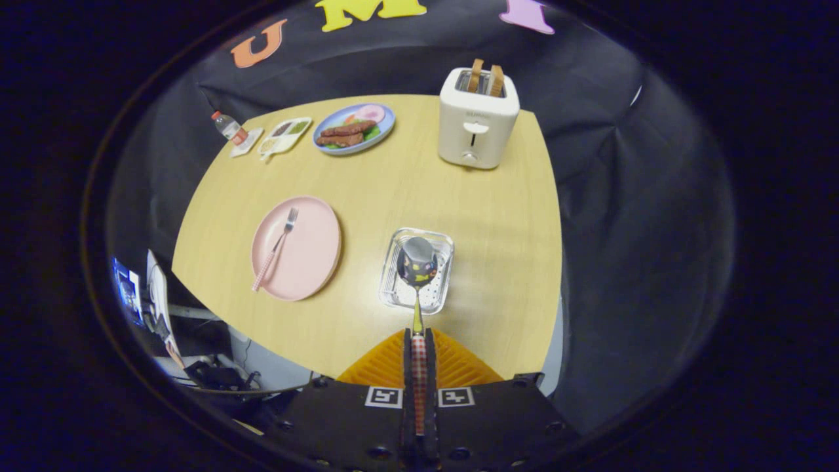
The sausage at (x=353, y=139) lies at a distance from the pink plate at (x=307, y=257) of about two hundred ninety-two millimetres.
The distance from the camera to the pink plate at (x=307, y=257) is three hundred thirty-six millimetres.
